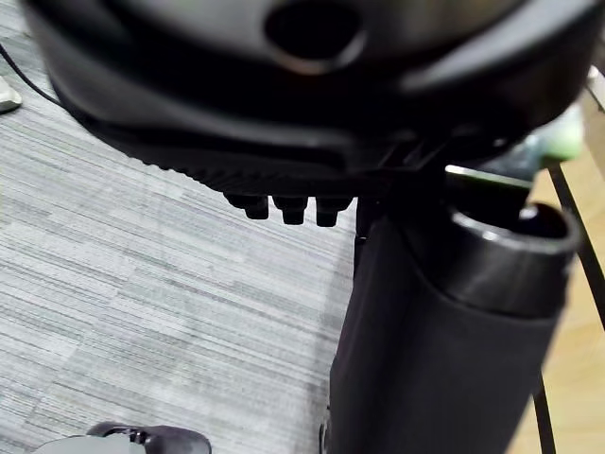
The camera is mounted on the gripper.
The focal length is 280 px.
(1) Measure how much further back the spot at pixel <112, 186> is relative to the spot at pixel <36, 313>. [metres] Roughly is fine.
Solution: 0.19 metres
